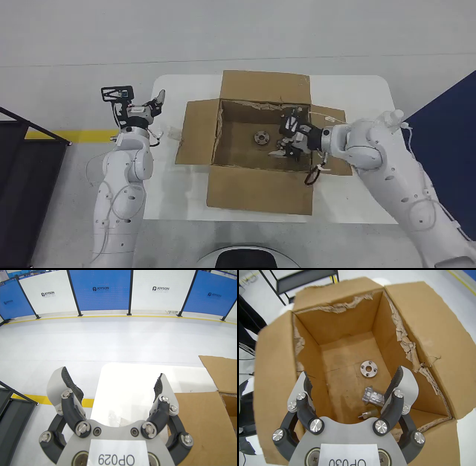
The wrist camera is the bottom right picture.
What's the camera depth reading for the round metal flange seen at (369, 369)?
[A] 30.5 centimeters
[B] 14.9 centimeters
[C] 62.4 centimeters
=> A
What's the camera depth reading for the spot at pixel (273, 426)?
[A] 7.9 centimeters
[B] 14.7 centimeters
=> B
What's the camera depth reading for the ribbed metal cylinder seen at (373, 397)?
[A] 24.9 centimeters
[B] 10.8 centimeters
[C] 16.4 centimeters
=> A
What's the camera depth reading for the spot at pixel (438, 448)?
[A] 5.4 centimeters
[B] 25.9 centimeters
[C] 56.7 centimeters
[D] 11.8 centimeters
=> D
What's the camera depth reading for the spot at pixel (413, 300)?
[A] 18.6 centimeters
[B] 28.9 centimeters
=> A
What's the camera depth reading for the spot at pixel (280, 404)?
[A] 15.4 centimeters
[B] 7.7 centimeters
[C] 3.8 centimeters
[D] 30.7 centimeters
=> A
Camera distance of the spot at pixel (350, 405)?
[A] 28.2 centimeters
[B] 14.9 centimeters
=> A
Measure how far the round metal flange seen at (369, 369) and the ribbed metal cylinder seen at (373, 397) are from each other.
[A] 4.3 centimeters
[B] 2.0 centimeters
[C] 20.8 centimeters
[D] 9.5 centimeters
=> D
